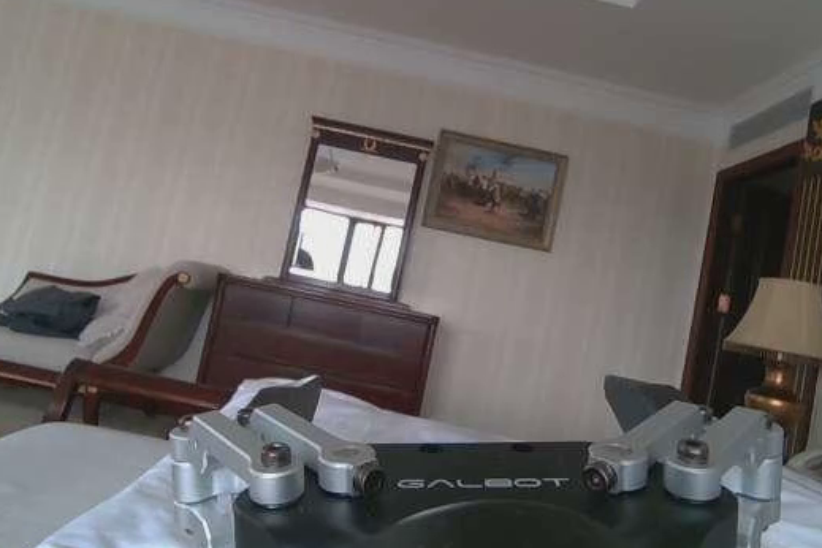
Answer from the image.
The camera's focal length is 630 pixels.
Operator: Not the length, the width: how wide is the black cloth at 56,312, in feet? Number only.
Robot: 0.8
